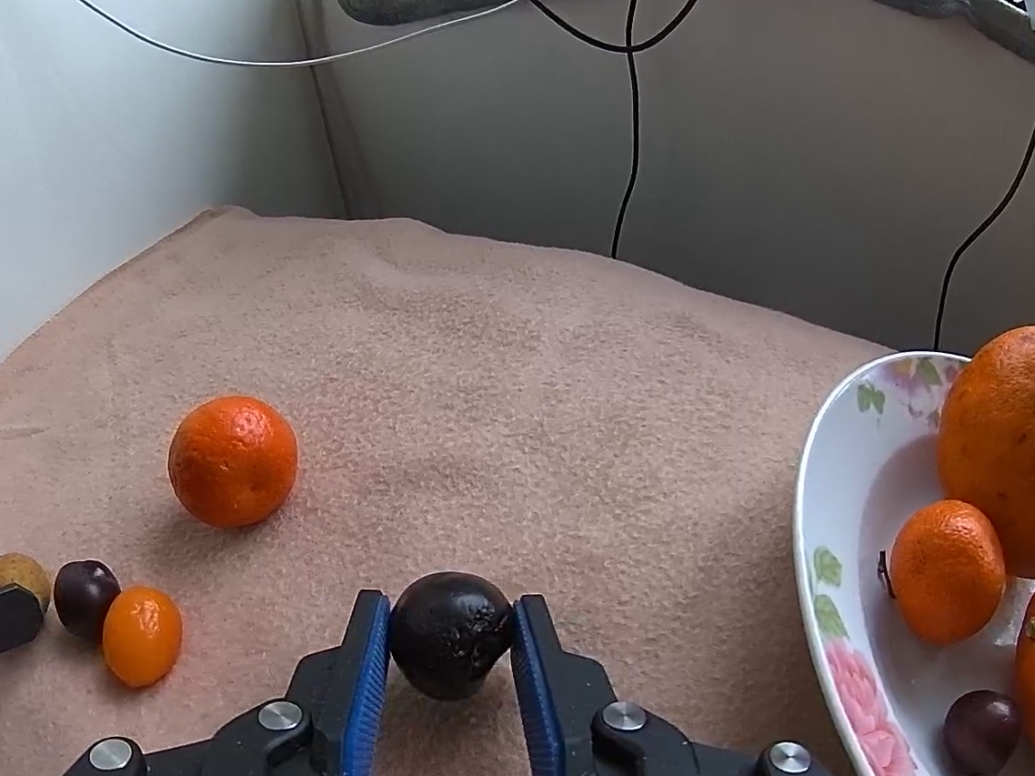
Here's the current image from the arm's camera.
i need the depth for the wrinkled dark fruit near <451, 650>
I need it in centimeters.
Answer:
About 11.1 centimeters from the camera.
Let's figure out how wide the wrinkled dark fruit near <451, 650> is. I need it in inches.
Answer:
That'd be about 1.0 inches.
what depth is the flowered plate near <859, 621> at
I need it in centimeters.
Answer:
Maybe 10.0 centimeters.
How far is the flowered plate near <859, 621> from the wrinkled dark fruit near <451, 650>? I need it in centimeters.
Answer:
My estimate is 9.5 centimeters.
